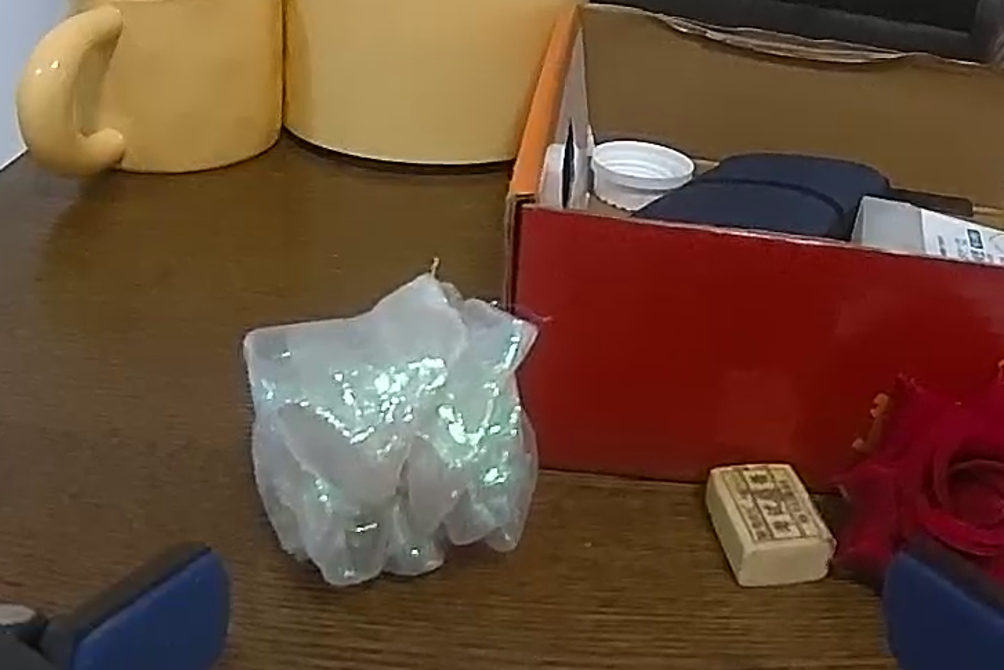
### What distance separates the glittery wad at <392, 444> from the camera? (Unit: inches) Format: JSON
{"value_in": 7.4}

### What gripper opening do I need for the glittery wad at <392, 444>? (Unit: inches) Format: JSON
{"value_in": 2.1}

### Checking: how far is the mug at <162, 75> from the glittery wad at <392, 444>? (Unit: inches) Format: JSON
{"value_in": 10.6}

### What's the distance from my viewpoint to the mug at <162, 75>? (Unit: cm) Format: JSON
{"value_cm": 39.2}

